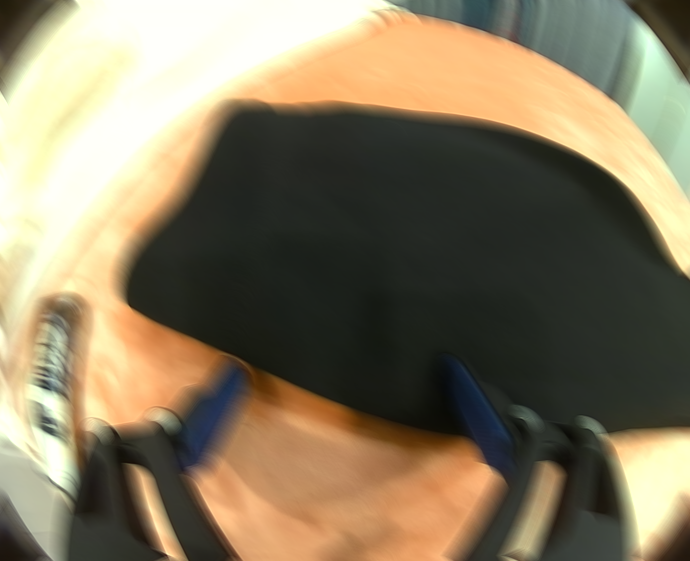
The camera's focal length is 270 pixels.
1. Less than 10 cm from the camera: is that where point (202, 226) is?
no
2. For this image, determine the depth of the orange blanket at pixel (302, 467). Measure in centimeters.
10.6 cm
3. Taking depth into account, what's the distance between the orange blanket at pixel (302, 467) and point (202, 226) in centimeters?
15.6 cm
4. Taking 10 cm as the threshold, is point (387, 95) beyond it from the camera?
yes
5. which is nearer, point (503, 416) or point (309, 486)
point (503, 416)
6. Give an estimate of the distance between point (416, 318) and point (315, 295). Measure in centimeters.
5.2 cm
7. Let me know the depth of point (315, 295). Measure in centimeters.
13.3 cm
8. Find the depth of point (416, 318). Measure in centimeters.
12.7 cm
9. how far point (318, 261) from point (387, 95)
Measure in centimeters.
24.9 cm
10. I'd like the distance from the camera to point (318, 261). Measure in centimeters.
14.0 cm
